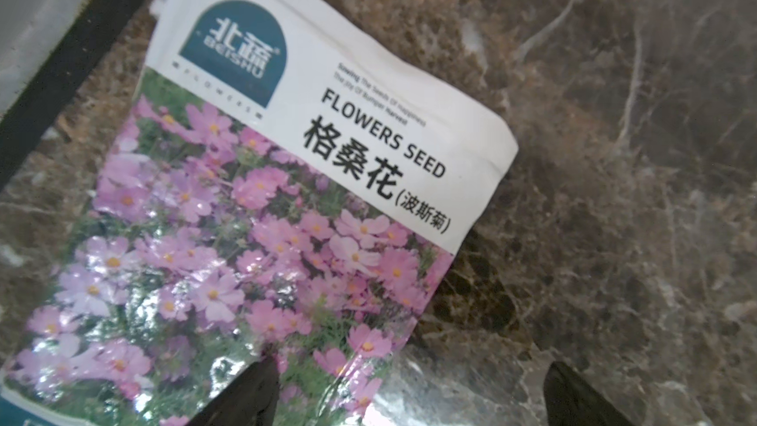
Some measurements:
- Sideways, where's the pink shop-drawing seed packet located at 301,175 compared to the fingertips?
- 0.032 meters to the left, roughly.
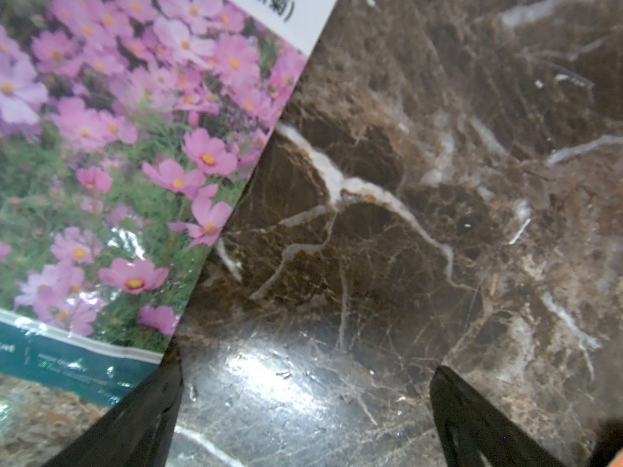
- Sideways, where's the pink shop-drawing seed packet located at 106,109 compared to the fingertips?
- 0.055 meters to the left, roughly.
